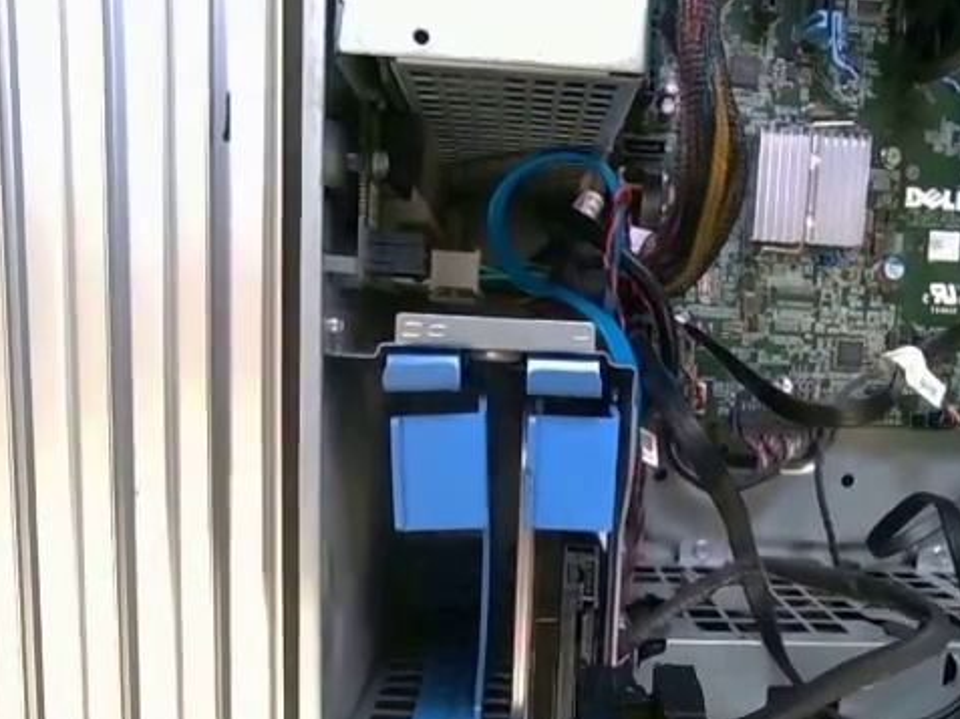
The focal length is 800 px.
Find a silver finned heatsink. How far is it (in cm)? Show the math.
Position in the image: (812, 170)
Endpoints: (807, 244), (817, 125)
Size in the image = √((817 − 807)² + (244 − 125)²) = 119 px
Actual size ≈ 4.4 cm
Depth = focal length × actual size / size in the image = 800 × 4.4 / 119 = 29.6 cm
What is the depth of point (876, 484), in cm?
34.0
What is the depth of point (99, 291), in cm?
32.0
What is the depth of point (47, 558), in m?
0.335
